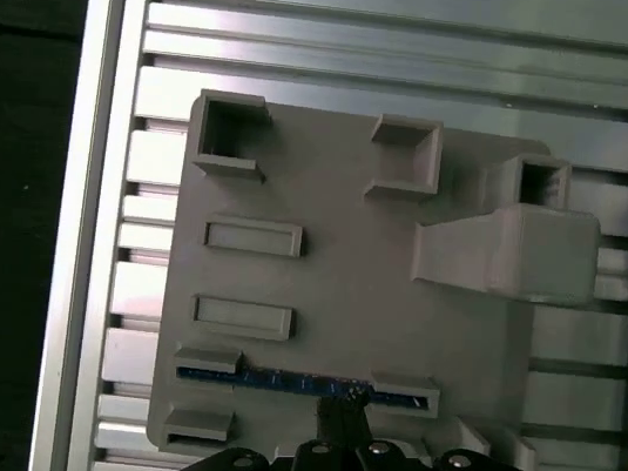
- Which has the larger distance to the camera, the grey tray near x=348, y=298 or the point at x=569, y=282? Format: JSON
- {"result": "grey tray near x=348, y=298"}
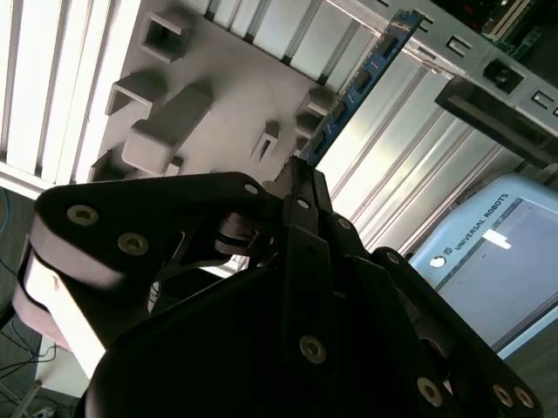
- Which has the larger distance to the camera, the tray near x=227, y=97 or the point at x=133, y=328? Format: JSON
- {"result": "tray near x=227, y=97"}
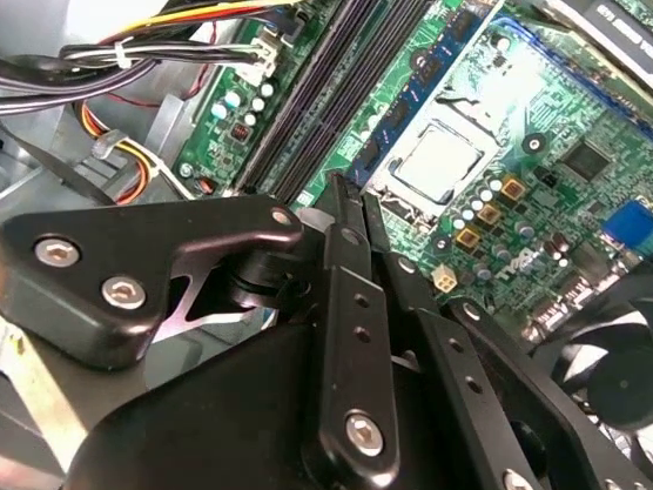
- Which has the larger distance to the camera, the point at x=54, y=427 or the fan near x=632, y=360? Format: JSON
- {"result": "fan near x=632, y=360"}
